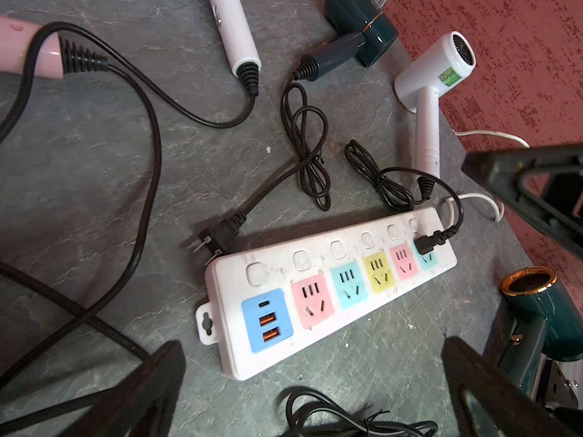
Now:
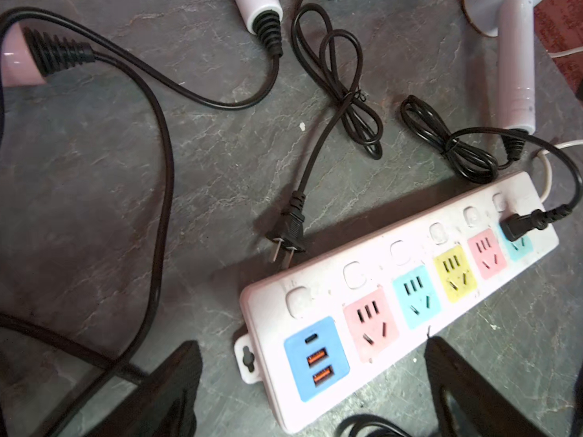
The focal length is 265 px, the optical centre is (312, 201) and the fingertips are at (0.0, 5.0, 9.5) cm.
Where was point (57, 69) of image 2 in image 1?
[76, 71]
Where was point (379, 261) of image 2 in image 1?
[322, 253]
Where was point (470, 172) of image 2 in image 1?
[394, 203]
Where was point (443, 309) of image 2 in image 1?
[369, 297]
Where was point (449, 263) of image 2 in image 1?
[375, 264]
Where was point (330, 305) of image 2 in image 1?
[281, 280]
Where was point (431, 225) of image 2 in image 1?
[362, 233]
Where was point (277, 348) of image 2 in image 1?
[235, 307]
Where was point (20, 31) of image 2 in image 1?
[57, 38]
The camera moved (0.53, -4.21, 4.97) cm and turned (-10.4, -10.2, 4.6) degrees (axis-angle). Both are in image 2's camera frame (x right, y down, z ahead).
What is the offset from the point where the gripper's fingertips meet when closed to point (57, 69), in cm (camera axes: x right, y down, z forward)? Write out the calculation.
Same point in image 1: (76, 71)
Lens distortion: small
Without the rotation = (76, 71) rotated by (10.4, 10.2, -4.6) degrees = (122, 46)
Disparity in x = 122 − 57 = 65 px
Pixels from centre = 122 − 312 = -190 px
Depth = (focal length × move right − pixels from centre × move ahead) / disparity = (265 × 0.53 − (-190) × 4.97) / 65 = (140.45 − (-944.3)) / 65 = 1084.75 / 65 = 16.7 cm
Right of the camera ≈ -16.1 cm
Down from the camera ≈ -7.8 cm
From the fingertips = (right, down, depth) − fingertips = (-16.1, -7.8, 16.7) − (0.0, 5.0, 9.5) = (-16.1, -12.8, 7.2) cm
Between the fingers? no
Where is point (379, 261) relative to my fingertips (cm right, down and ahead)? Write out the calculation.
Same point in image 1: (322, 253)
Lens distortion: small
Without the rotation = (322, 253) rotated by (10.4, 10.2, -4.6) degrees = (372, 202)
Disparity in y = 202 − 261 = -59 px
Pixels from centre = 202 − 201 = 1 px
Depth = (focal length × move down − pixels from centre × move ahead) / disparity = (265 × (-4.21) − 1 × 4.97) / (-59) = (-1115.65 − 4.97) / (-59) = -1120.62 / (-59) = 19.0 cm
Right of the camera ≈ 4.8 cm
Down from the camera ≈ 4.0 cm
From the fingertips = (right, down, depth) − fingertips = (4.8, 4.0, 19.0) − (0.0, 5.0, 9.5) = (4.8, -1.0, 9.5) cm
Between the fingers? no
